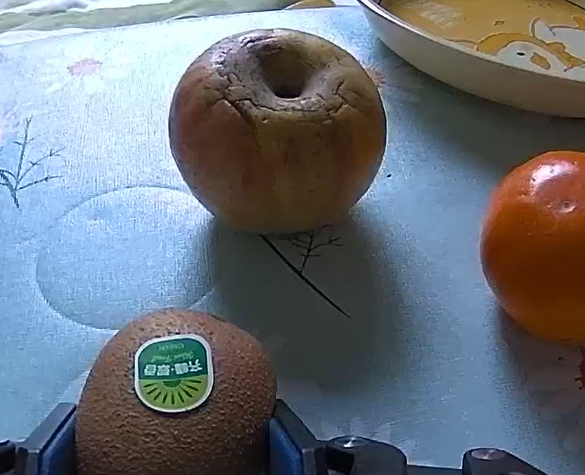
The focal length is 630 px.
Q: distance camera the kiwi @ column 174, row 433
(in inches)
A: Roughly 4.8 in.
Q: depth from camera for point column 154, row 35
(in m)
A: Roughly 0.341 m.
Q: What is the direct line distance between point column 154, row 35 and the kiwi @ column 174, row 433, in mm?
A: Roughly 274 mm.
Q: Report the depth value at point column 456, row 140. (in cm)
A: Roughly 27.0 cm.
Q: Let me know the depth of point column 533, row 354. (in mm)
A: Roughly 190 mm.
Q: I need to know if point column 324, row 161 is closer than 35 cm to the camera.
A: Yes.
